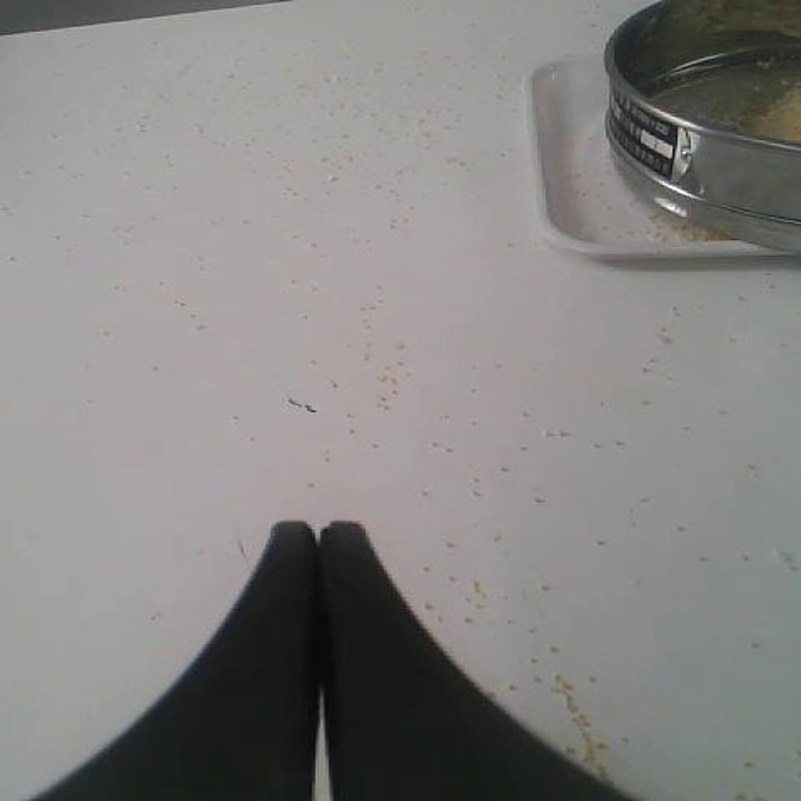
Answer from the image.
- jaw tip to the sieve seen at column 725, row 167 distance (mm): 303
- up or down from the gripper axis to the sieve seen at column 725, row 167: up
